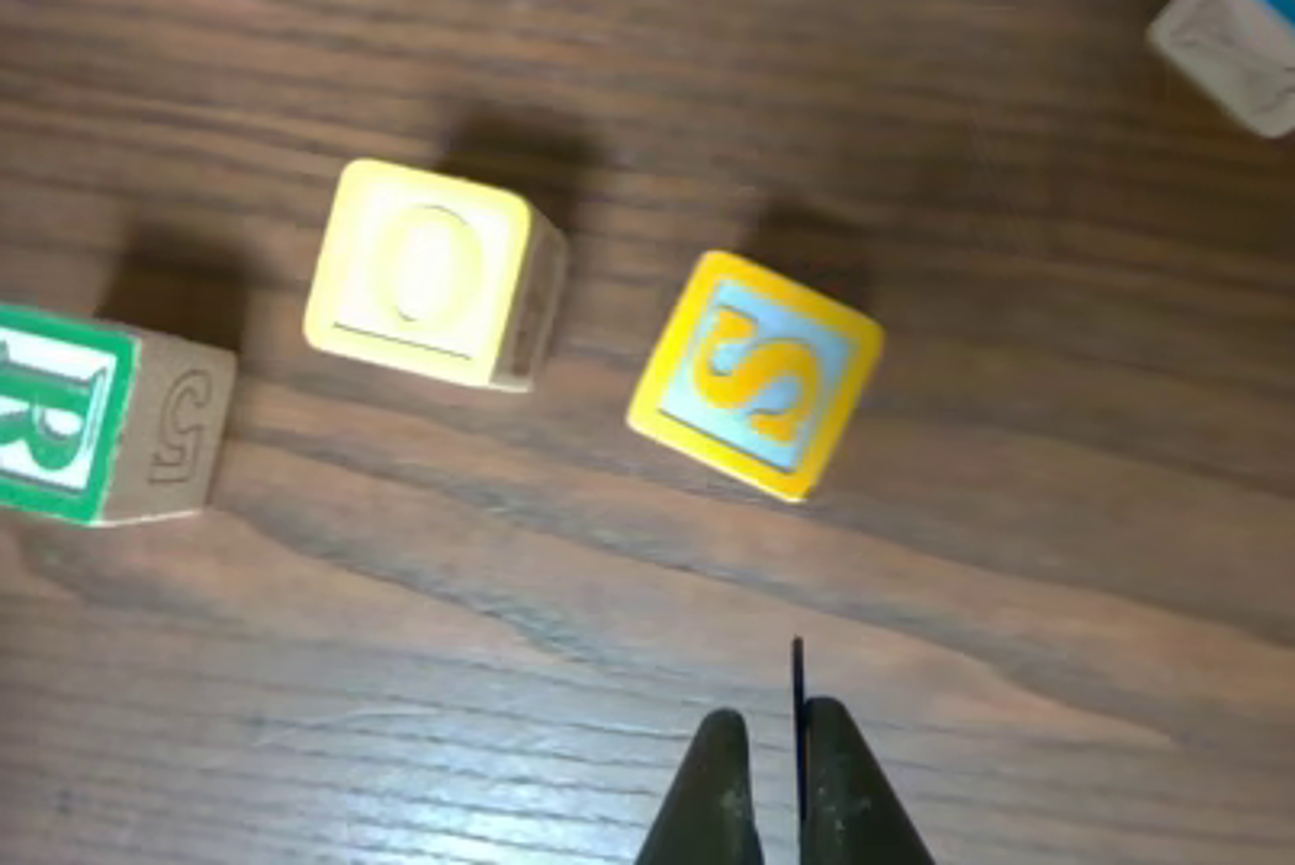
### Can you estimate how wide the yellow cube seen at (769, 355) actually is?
1.2 inches

